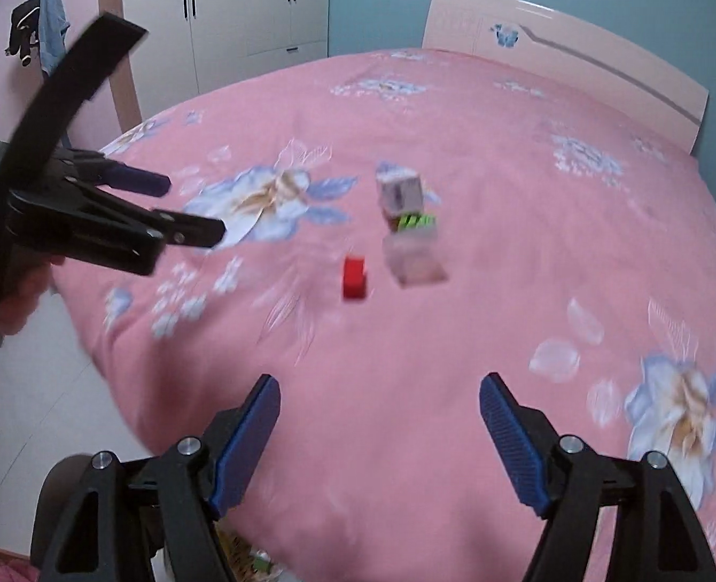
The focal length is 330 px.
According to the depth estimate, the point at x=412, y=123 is 63cm from the camera.
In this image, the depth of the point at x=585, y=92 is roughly 126cm.
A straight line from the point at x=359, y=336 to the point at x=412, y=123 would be 54cm long.
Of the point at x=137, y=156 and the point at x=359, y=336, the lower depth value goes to the point at x=359, y=336.
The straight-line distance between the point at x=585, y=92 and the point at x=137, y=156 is 206cm.
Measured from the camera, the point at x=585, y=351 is 27cm away.
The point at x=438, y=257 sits 36cm from the camera.
